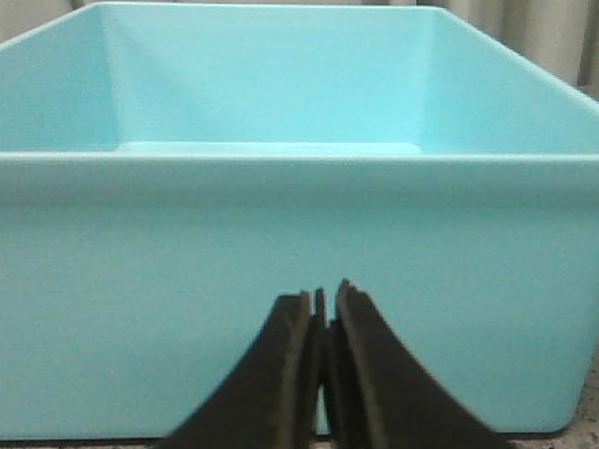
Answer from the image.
the spot at pixel (x=585, y=349) camera depth	21 centimeters
measured depth of the spot at pixel (x=555, y=116)	25 centimeters
the spot at pixel (x=48, y=320) camera distance	20 centimeters
closer: the spot at pixel (x=139, y=236) or the spot at pixel (x=186, y=63)	The spot at pixel (x=139, y=236)
the spot at pixel (x=525, y=437) distance from the spot at pixel (x=186, y=63)	34 centimeters
